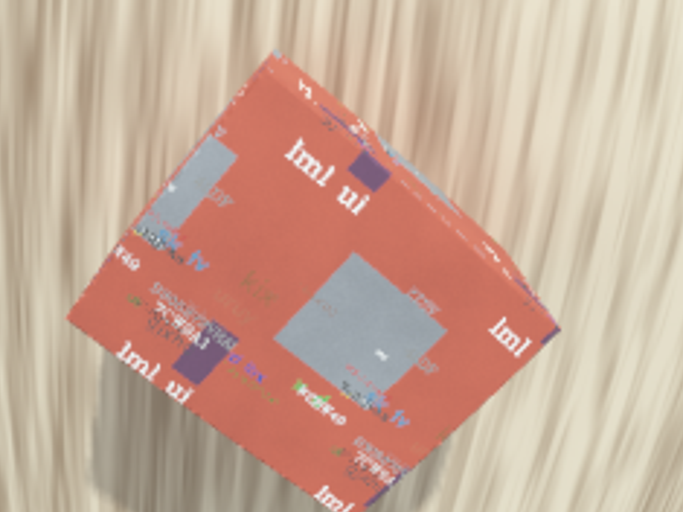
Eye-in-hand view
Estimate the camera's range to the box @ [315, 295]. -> approx. 196 millimetres
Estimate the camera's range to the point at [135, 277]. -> approx. 192 millimetres
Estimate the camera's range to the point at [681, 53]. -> approx. 245 millimetres
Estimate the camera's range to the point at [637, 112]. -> approx. 251 millimetres
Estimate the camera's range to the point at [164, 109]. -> approx. 244 millimetres
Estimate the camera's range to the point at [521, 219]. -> approx. 263 millimetres
